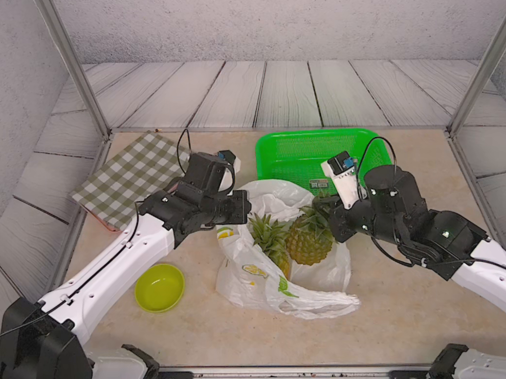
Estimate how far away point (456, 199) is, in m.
1.061
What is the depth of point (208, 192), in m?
0.630
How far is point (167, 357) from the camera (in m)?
0.798
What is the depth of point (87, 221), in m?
1.019
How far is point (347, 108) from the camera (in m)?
1.219
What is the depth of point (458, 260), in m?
0.472
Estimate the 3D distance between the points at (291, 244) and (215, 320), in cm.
25.9
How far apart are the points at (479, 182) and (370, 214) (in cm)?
74.6
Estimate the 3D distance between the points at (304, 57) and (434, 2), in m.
0.360
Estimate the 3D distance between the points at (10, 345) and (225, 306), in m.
0.509
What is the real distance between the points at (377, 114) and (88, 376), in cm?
107.9
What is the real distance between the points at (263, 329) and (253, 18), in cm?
77.3
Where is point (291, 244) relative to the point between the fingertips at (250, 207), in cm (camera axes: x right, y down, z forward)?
8.8, 7.6, -2.1
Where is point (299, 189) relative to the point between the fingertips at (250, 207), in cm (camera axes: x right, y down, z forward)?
11.4, -3.2, 6.6
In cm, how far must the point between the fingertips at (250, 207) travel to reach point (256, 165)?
22.8
